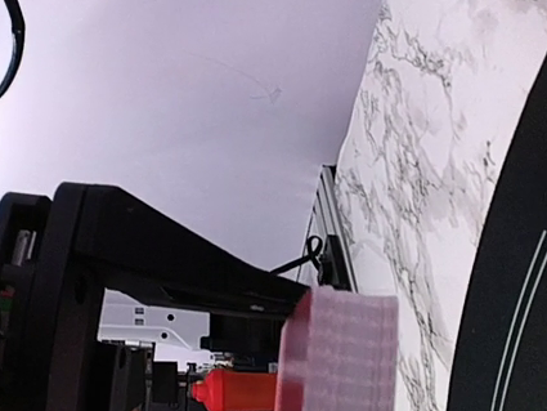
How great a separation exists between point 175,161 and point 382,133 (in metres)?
0.33

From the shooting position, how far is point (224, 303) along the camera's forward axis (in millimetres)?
126

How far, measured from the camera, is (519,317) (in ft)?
0.58

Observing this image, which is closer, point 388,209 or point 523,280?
point 523,280

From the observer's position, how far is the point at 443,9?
27.1 centimetres

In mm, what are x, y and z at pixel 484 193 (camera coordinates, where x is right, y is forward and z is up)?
(113, 219, 7)

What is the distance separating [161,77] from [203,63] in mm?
57

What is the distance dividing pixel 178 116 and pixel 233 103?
7.6 cm

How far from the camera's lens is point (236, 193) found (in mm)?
654

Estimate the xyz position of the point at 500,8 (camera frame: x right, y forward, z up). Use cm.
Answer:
(12.1, 20.4, 10.9)

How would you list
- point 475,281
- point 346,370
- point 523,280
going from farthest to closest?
point 475,281, point 523,280, point 346,370

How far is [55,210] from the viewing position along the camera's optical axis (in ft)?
0.35

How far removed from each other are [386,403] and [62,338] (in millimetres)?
76

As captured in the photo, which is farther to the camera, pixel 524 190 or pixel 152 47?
pixel 152 47

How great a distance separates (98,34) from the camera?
0.48 m

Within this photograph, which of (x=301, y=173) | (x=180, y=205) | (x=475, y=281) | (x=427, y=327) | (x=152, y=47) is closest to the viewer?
(x=475, y=281)

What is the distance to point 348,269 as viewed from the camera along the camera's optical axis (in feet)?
1.51

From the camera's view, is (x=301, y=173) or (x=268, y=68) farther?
(x=301, y=173)

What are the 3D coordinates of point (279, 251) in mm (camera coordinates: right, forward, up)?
(11, 747, -78)

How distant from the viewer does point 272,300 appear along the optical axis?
121 mm

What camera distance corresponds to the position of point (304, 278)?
626 mm

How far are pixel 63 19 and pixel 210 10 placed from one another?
17.8cm

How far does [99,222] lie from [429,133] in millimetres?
247
